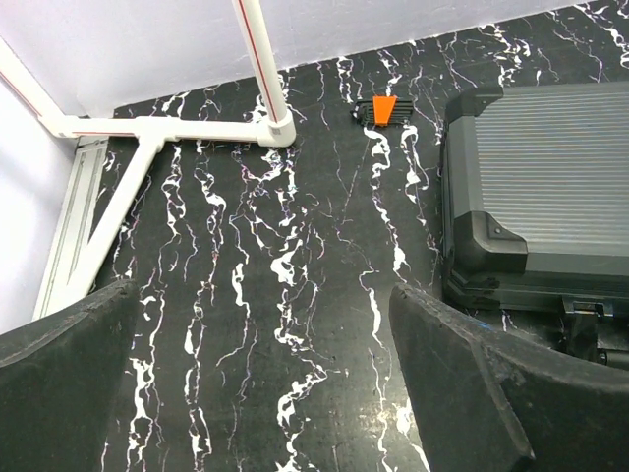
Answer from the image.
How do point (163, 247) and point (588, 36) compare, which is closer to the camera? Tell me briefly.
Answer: In the depth comparison of point (163, 247) and point (588, 36), the closer one is point (163, 247).
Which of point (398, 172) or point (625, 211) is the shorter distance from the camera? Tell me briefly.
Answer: Looking at point (398, 172) and point (625, 211), the camera sits closer to point (625, 211).
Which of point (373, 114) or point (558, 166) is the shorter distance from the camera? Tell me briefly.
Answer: Between point (373, 114) and point (558, 166), the one closer to the camera is point (558, 166).
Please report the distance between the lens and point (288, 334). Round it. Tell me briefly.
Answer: From the viewpoint of this photo, point (288, 334) is 44 cm away.
